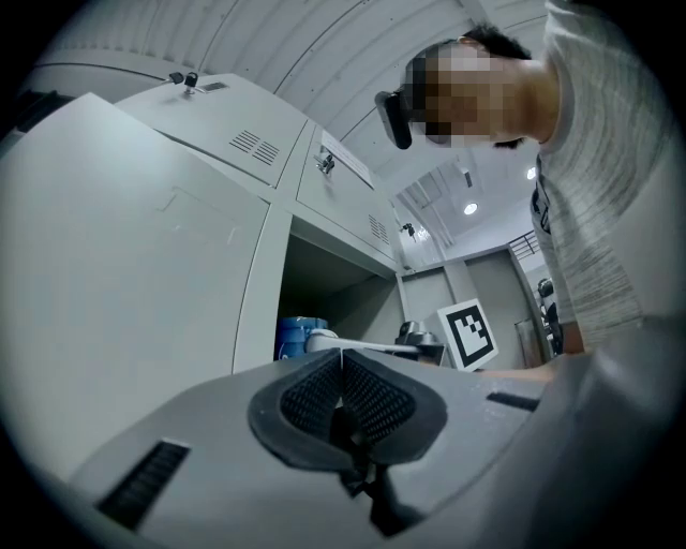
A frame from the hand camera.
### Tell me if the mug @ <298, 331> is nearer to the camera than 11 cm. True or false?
False

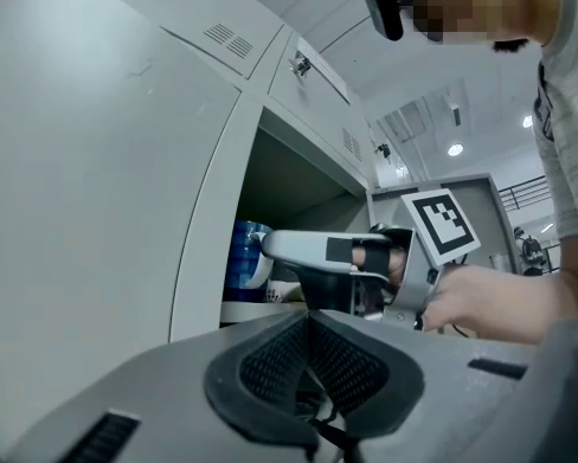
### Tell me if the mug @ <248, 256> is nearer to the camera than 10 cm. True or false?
False

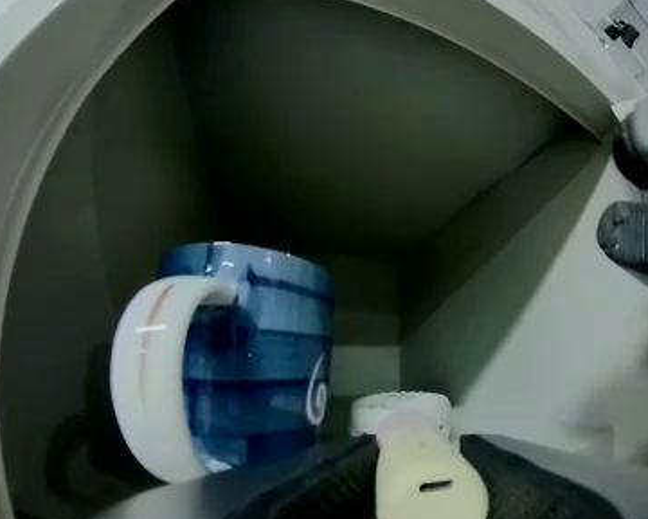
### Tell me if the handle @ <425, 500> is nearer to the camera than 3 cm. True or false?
False

